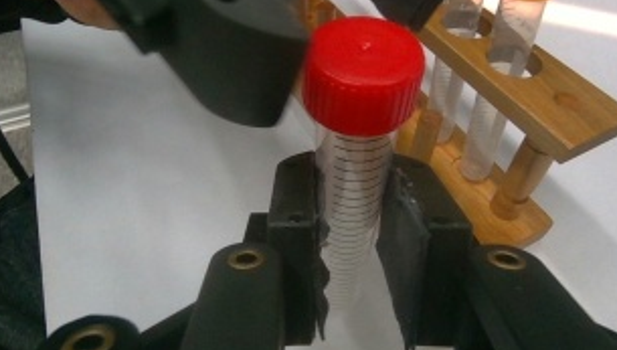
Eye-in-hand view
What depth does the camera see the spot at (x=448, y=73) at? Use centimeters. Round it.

21 cm

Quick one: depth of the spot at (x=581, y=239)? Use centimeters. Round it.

22 cm

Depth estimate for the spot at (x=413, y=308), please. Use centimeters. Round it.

8 cm

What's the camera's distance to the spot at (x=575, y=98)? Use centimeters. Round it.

17 cm

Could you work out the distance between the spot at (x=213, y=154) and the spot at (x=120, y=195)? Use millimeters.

56 mm

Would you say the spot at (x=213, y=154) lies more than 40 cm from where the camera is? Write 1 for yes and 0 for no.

0

